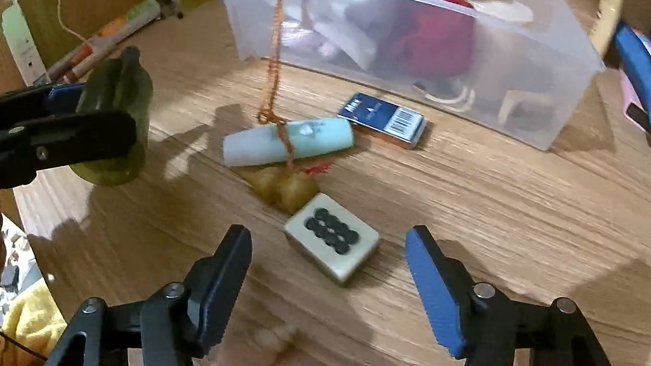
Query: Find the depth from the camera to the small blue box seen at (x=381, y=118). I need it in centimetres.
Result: Close to 17.4 centimetres.
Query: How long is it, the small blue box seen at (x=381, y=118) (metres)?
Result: 0.050 metres, roughly.
